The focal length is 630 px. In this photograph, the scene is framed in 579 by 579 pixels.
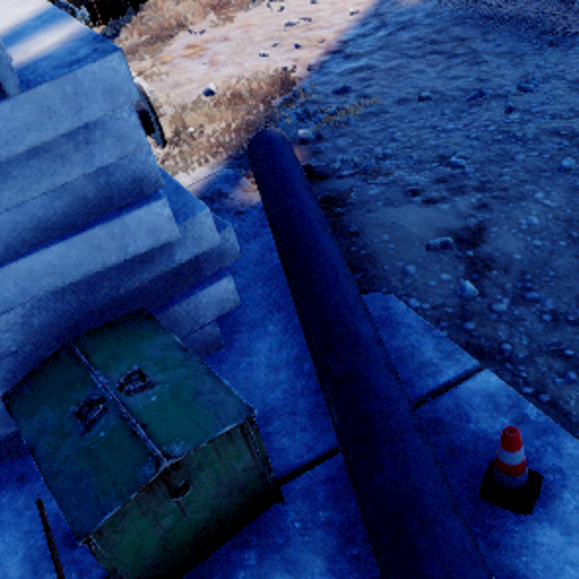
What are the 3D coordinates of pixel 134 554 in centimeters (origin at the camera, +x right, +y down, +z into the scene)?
(-82, 139, 320)

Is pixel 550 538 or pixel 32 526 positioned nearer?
pixel 550 538

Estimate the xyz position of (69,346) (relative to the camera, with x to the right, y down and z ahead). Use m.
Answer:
(-1.42, 0.37, 3.87)

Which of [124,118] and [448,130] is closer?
[124,118]

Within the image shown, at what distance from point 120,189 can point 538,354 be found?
293 centimetres

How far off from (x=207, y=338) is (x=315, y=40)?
22.1ft

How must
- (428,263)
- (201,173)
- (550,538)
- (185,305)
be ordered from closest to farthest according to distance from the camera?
(550,538) < (185,305) < (428,263) < (201,173)

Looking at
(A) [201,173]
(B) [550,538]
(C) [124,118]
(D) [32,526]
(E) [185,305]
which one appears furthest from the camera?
(A) [201,173]

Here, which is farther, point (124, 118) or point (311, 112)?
point (311, 112)

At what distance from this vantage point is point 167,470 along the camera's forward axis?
10.2 feet

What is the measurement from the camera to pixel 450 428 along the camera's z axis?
4.00 m

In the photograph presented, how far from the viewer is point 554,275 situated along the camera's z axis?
487 cm

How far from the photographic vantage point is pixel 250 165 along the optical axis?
21.9 feet

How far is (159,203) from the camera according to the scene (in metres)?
3.90

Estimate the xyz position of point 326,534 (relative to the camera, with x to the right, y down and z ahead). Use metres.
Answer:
(0.19, 1.39, 3.60)

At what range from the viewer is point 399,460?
333 cm

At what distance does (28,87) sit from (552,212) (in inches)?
161

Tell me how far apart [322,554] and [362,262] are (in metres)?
2.56

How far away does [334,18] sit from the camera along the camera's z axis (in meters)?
10.5

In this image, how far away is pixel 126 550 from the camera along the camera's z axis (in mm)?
3148

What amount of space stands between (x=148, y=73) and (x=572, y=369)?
8.84 meters

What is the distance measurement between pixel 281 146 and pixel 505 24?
429 centimetres

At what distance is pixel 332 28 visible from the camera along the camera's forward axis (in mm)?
10168
